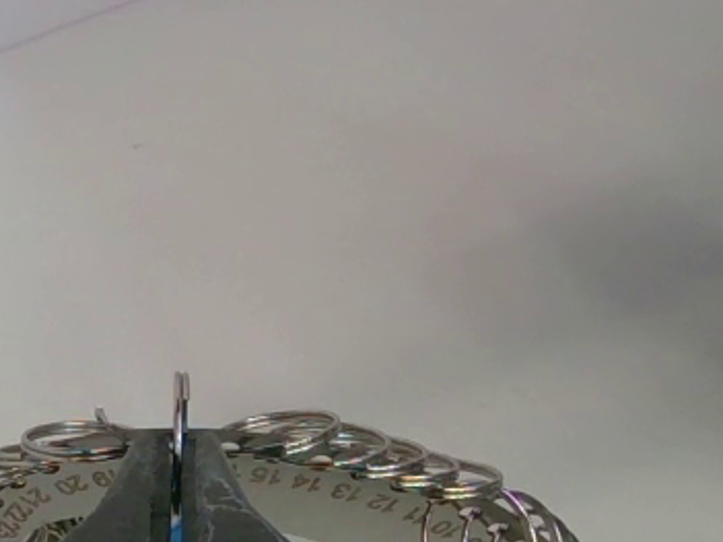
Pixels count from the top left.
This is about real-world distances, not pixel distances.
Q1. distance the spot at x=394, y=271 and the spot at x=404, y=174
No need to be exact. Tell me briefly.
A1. Approximately 7 cm.

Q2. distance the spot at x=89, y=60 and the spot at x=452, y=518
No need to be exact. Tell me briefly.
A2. Approximately 53 cm.

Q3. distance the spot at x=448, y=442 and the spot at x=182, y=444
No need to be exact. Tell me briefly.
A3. Approximately 25 cm.

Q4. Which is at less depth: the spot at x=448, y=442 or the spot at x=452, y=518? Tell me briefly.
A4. It looks like the spot at x=452, y=518 is nearer.

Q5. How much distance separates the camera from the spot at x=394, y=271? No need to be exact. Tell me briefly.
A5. The camera is 44 cm from the spot at x=394, y=271.

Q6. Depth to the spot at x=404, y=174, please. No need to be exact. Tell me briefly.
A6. The depth is 49 cm.

